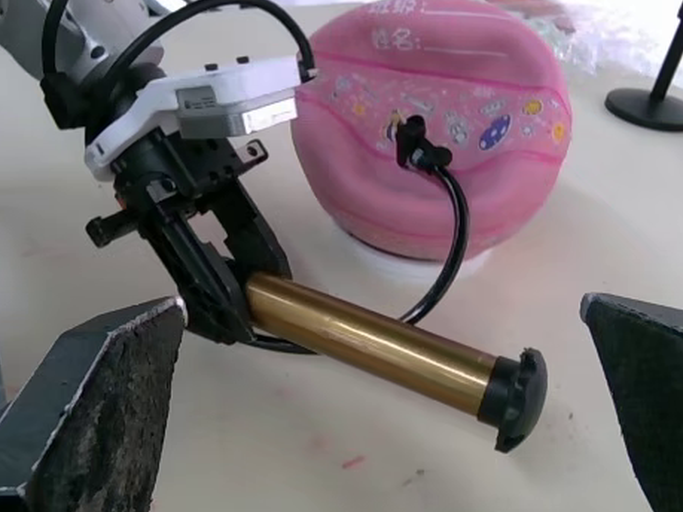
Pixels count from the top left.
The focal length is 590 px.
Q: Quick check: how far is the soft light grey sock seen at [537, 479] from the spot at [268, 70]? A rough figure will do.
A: I don't see a soft light grey sock.
